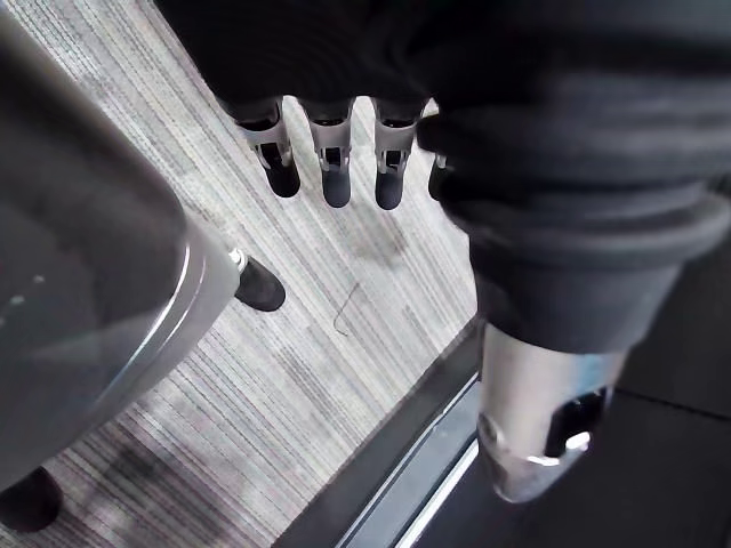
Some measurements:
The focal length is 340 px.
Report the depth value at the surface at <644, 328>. It's about 74 mm away.
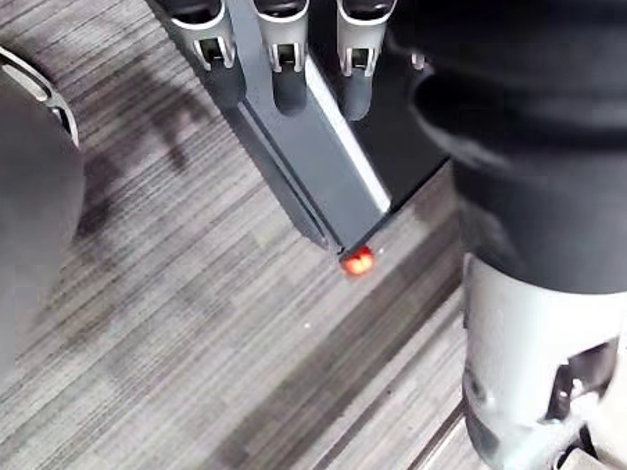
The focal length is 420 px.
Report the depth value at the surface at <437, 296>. It's about 935 mm away.
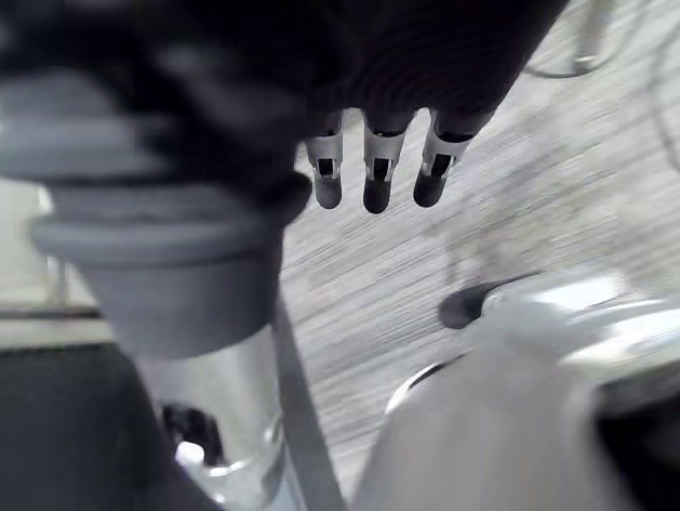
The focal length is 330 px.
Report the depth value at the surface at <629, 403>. It's about 175 mm away.
